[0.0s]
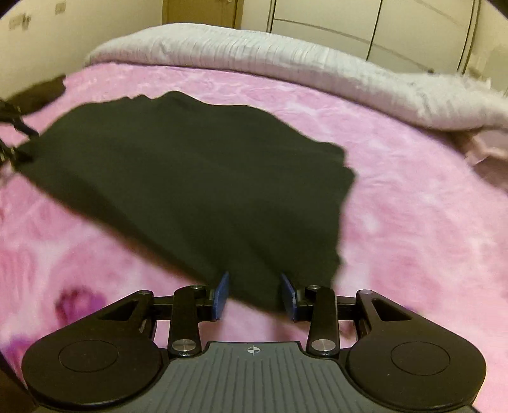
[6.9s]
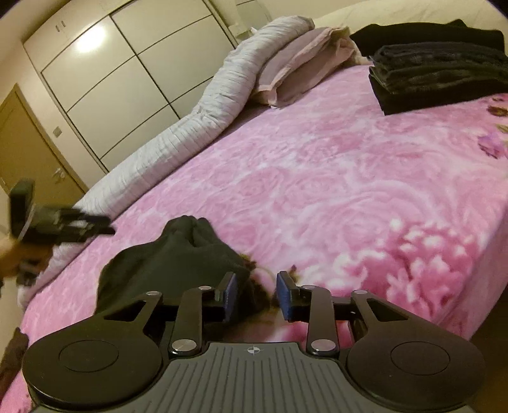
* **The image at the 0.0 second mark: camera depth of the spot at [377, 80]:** 448 mm.
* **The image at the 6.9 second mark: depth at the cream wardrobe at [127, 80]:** 1685 mm.
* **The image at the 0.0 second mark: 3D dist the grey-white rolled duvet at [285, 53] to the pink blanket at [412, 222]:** 526 mm.
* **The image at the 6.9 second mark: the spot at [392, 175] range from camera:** 236 mm.
